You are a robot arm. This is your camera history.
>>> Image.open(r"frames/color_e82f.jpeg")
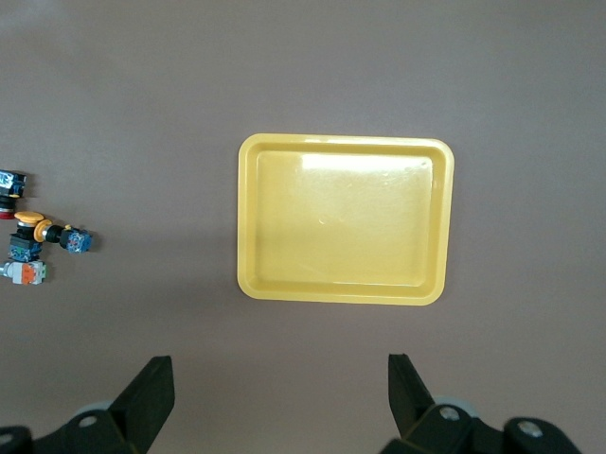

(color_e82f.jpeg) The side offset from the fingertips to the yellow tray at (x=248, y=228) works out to 7.6 centimeters to the left.
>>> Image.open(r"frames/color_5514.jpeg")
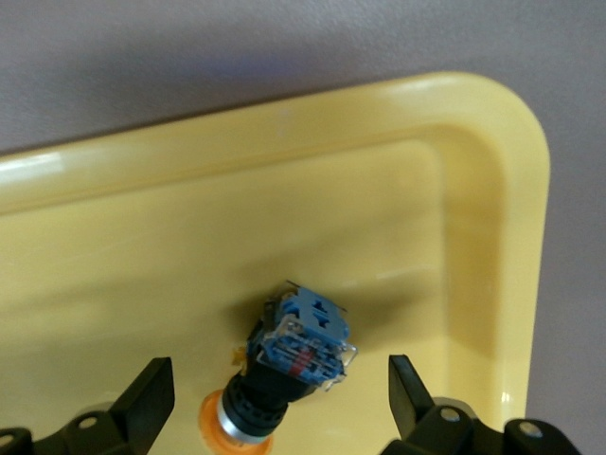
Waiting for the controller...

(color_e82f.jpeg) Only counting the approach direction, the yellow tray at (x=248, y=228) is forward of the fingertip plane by 43.2 centimeters.
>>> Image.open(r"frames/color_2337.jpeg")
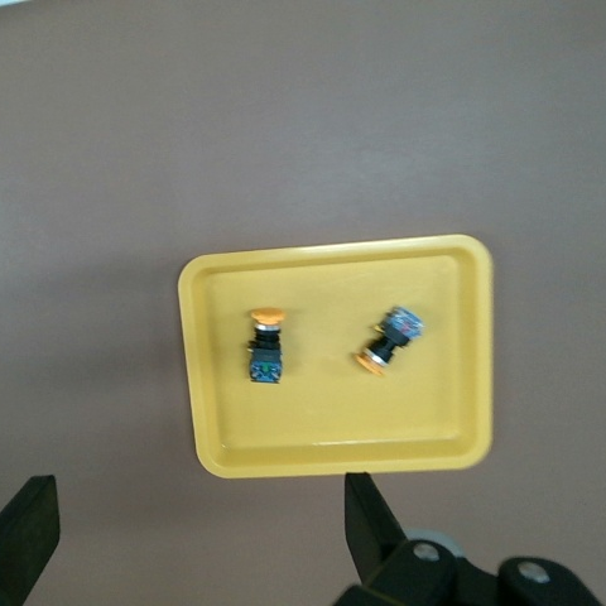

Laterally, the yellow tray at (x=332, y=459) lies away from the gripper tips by 12.9 centimeters to the right.
